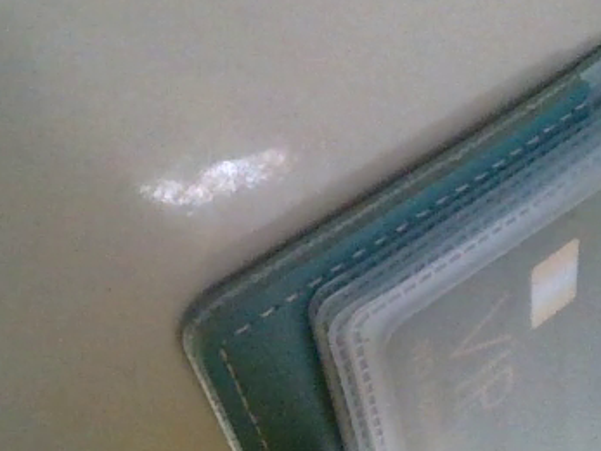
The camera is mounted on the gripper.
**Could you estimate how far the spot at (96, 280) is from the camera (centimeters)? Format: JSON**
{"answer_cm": 5.9}

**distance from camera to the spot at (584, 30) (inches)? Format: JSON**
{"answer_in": 3.3}

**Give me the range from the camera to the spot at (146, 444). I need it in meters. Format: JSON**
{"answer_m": 0.071}

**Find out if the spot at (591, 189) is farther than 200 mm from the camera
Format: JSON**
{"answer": false}

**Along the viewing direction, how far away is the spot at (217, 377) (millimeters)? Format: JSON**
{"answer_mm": 68}

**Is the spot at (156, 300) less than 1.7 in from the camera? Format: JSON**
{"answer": false}

